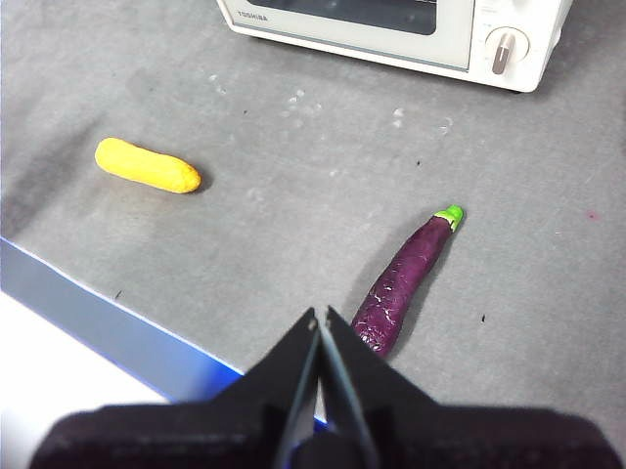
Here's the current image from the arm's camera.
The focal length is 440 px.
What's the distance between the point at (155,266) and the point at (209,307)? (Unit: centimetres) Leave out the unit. 8.1
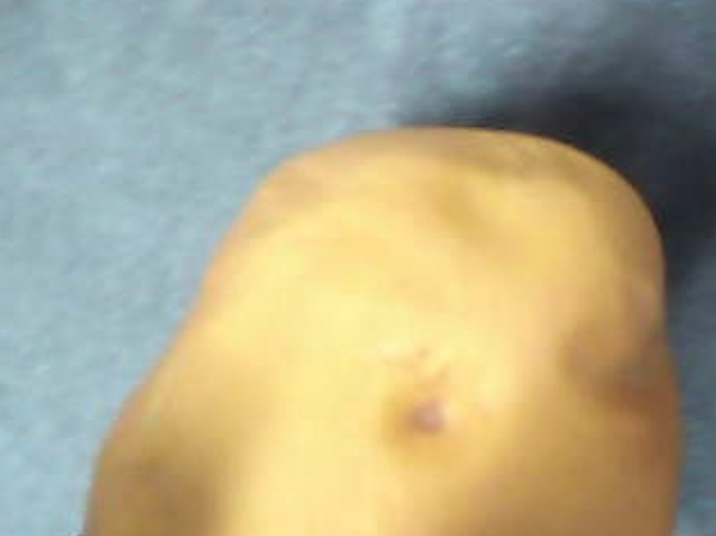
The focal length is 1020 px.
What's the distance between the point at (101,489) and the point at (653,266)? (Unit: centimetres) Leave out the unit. 6.1
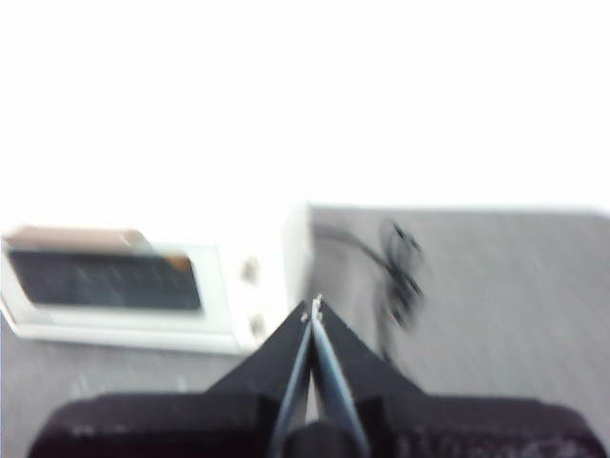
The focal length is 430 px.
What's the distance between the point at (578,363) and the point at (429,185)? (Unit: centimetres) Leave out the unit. 40.2
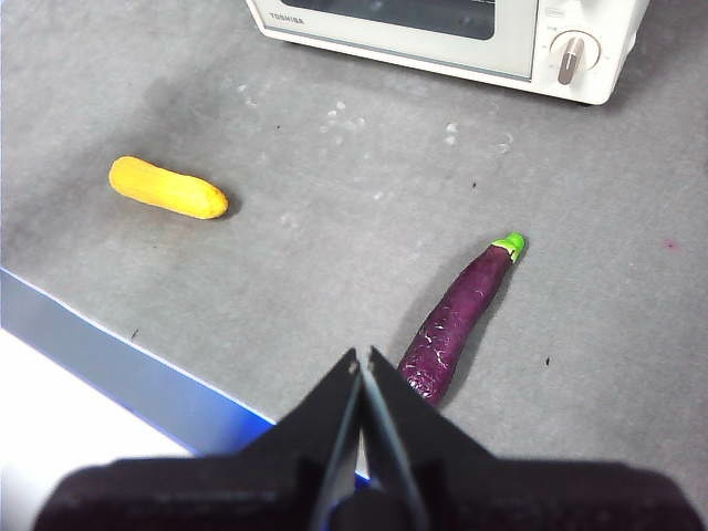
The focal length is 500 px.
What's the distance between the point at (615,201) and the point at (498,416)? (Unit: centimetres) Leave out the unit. 19.9
